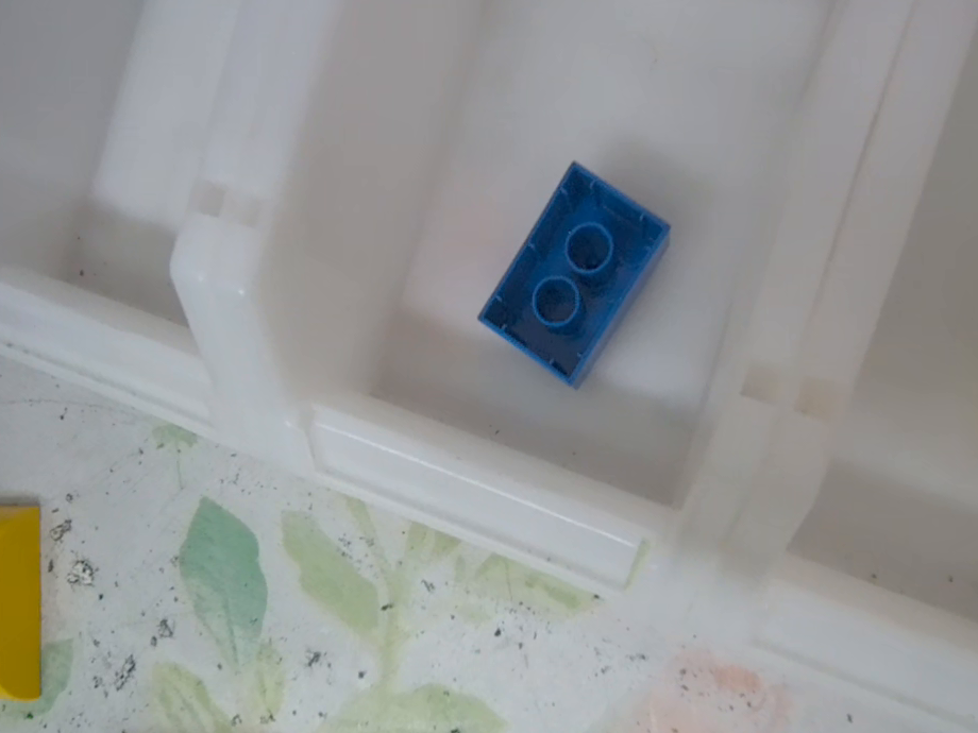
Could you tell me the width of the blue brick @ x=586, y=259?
Approximately 0.032 m.
